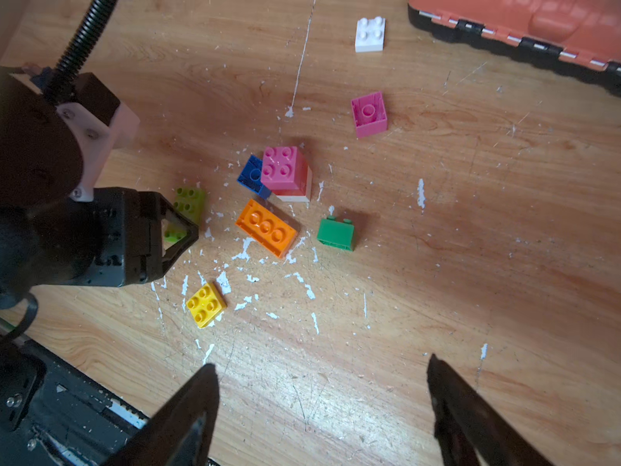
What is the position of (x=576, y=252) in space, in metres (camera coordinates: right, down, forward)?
(0.229, 0.016, 0.212)

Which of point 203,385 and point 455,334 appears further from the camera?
point 455,334

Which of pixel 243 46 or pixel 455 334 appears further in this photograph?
pixel 243 46

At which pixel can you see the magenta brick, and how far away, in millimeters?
[369, 114], 268 millimeters

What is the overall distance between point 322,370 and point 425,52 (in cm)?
33.1

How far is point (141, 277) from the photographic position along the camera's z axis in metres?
0.212

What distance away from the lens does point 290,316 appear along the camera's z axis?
0.874 ft

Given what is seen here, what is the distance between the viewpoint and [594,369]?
19.7 centimetres

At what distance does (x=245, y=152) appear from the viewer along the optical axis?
0.314 meters

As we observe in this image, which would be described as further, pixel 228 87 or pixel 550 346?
pixel 228 87

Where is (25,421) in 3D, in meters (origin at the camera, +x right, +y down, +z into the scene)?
(-0.328, 0.202, 0.323)

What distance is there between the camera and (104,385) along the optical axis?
306mm

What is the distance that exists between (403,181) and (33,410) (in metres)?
0.487

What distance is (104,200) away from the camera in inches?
7.85

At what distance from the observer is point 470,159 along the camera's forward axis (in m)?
0.247

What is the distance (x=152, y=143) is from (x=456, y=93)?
1.223ft

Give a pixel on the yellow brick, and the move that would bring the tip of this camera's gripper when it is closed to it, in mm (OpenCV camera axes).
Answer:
(205, 303), offset (-116, 20, 186)

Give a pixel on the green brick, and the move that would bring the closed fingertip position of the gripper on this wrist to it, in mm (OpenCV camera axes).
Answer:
[336, 236], offset (18, -46, 139)

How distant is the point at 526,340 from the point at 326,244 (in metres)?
0.186

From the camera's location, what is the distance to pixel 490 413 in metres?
0.067
